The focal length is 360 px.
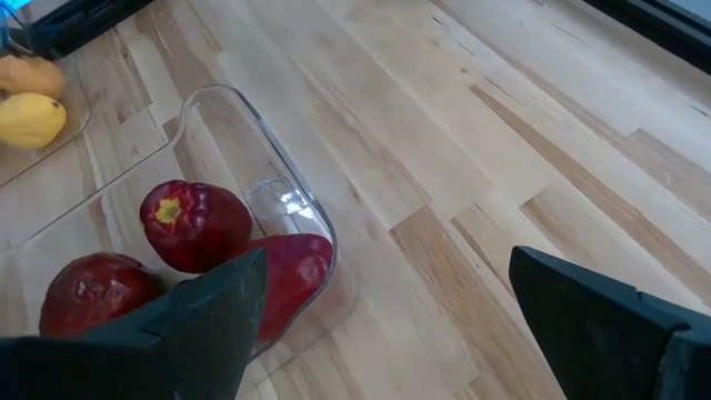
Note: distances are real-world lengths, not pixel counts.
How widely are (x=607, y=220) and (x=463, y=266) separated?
0.11m

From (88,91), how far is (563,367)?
1.837ft

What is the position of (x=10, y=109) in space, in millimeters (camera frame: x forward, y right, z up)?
(387, -381, 100)

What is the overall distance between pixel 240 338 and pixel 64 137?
1.558ft

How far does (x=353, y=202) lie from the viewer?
30.3cm

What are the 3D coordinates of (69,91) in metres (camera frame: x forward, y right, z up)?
(0.454, -0.373, 0.141)

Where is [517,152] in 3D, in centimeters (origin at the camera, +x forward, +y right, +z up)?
(28.9, 12.4, 4.0)

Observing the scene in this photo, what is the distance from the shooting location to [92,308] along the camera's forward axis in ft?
0.78

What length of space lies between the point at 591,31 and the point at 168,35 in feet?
1.56

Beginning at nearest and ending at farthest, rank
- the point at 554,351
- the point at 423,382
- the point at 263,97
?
the point at 554,351, the point at 423,382, the point at 263,97

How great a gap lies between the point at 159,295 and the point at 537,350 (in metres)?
0.27

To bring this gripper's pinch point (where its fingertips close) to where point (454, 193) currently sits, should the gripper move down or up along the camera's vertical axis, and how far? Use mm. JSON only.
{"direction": "up", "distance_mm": 25}

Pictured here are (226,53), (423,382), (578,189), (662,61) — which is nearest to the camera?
(423,382)

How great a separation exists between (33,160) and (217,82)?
0.24 m

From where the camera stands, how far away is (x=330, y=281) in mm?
281

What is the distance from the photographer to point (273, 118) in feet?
1.18

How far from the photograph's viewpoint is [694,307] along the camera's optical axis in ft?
0.73

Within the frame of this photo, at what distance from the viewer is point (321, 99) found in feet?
1.17

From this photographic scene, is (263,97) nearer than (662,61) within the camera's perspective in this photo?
No

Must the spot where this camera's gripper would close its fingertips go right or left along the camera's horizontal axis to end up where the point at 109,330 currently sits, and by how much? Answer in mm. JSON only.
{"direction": "left", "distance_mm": 54}

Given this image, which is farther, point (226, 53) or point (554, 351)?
point (226, 53)

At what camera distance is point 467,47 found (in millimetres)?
343

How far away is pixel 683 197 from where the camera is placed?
249 millimetres

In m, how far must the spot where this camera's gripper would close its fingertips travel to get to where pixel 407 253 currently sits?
0.17

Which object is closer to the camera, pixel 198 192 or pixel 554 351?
pixel 554 351

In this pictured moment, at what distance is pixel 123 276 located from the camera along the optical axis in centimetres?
25.2

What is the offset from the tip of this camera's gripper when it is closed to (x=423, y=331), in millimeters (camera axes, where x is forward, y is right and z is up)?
(143, 32, -72)
